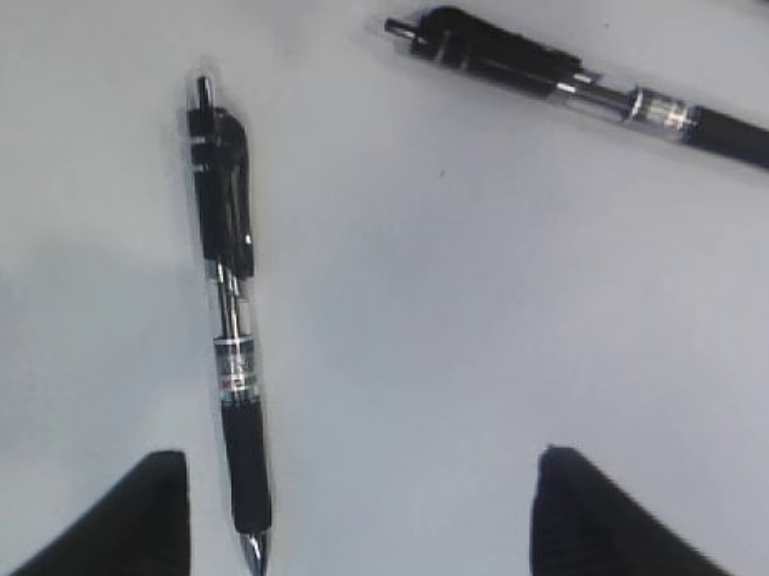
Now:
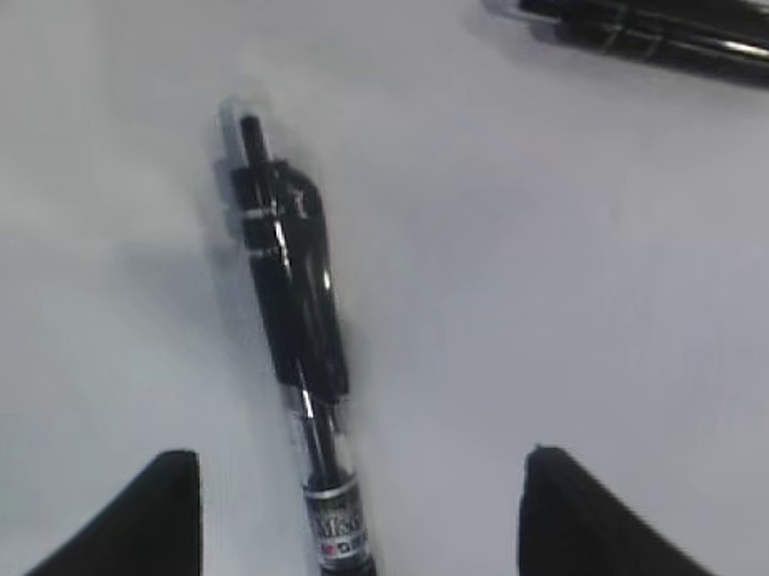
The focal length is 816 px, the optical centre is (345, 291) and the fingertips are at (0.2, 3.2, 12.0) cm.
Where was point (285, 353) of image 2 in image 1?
[211, 239]
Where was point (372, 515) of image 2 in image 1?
[262, 360]
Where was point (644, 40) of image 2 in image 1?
[460, 56]
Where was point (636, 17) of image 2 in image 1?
[455, 40]
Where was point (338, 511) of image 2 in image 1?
[237, 355]
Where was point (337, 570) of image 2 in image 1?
[231, 401]
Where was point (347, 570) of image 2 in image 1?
[239, 401]
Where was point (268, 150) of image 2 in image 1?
[213, 100]
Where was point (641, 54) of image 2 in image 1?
[459, 66]
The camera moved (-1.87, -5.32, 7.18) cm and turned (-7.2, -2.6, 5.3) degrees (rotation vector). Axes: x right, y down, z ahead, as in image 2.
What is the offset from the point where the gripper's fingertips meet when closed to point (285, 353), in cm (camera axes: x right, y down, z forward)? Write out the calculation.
Match in image 1: (211, 239)
Lens distortion: small
Without the rotation = (211, 239) rotated by (7.2, 2.6, -5.3) degrees = (238, 147)
Shift in y = 147 - 353 = -206 px
Pixels from centre = 147 - 291 = -144 px
Depth = (focal length * move down - pixels from centre * move ahead) / shift = (816 * (-5.32) - (-144) * 7.18) / (-206) = (-4341.12 - (-1033.92)) / (-206) = -3307.2 / (-206) = 16.1 cm
Right of the camera = (x - centre x) * depth / focal length = (285 - 345) * 16.1 / 816 = -1.2 cm
Down from the camera = (y - centre y) * depth / focal length = (353 - 291) * 16.1 / 816 = 1.2 cm
Offset = (right, down, depth) - fingertips = (-1.2, 1.2, 16.1) - (0.2, 3.2, 12.0) = (-1.4, -2.0, 4.1) cm
Would closing now pinch that exact spot? no
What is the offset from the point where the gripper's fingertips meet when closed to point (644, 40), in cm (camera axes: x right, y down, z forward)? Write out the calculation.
Match in image 1: (460, 56)
Lens distortion: small
Without the rotation = (460, 56) rotated by (7.2, 2.6, -5.3) degrees = (476, -74)
Shift in x = 476 - 644 = -168 px
Pixels from centre = 476 - 345 = 131 px
Depth = (focal length * move right - pixels from centre * move ahead) / shift = (816 * (-1.87) - 131 * 7.18) / (-168) = (-1525.92 - 940.58) / (-168) = -2466.5 / (-168) = 14.7 cm
Right of the camera = (x - centre x) * depth / focal length = (644 - 345) * 14.7 / 816 = 5.4 cm
Down from the camera = (y - centre y) * depth / focal length = (40 - 291) * 14.7 / 816 = -4.5 cm
Offset = (right, down, depth) - fingertips = (5.4, -4.5, 14.7) - (0.2, 3.2, 12.0) = (5.2, -7.7, 2.7) cm
Would closing now pinch that exact spot? no
